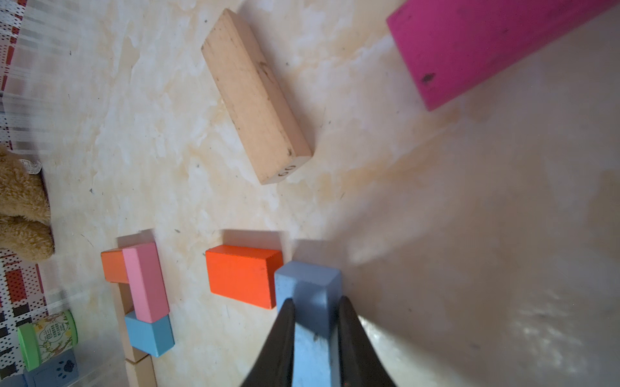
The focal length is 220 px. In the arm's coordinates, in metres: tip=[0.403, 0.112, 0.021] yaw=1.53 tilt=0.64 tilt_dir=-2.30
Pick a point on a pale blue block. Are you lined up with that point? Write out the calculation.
Pale blue block: at (151, 337)
Going straight down, the gripper lands at: (313, 314)
Gap right in the image ≈ -0.158 m
Gap up in the image ≈ -0.074 m
Image right, in the arm's axes = (cos(yaw), sin(yaw)) = (cos(1.53), sin(1.53)) = (0.041, 0.999)
Image up, in the arm's axes = (-sin(yaw), cos(yaw)) = (-0.999, 0.041)
Move = gap right × image right + gap up × image up = -0.158 × (0.041, 0.999) + (-0.074) × (-0.999, 0.041) = (0.067, -0.161) m
Target = tip + move = (0.403, 0.112) + (0.067, -0.161) = (0.470, -0.049) m
Length of the move = √(0.067² + (-0.161)²) = 0.174 m
Lined up (within 0.02 m)? 0.174 ≥ 0.02, so no
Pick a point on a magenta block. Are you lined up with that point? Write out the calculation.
Magenta block: at (140, 257)
Going straight down, the gripper lands at: (313, 314)
Gap right in the image ≈ -0.164 m
Gap up in the image ≈ -0.009 m (as if seen from straight overhead; perspective puts the point's pixel above the landing spot)
Image right, in the arm's axes = (cos(yaw), sin(yaw)) = (cos(1.53), sin(1.53)) = (0.041, 0.999)
Image up, in the arm's axes = (-sin(yaw), cos(yaw)) = (-0.999, 0.041)
Move = gap right × image right + gap up × image up = -0.164 × (0.041, 0.999) + (-0.009) × (-0.999, 0.041) = (0.002, -0.164) m
Target = tip + move = (0.403, 0.112) + (0.002, -0.164) = (0.405, -0.052) m
Length of the move = √(0.002² + (-0.164)²) = 0.164 m
Lined up (within 0.02 m)? 0.164 ≥ 0.02, so no
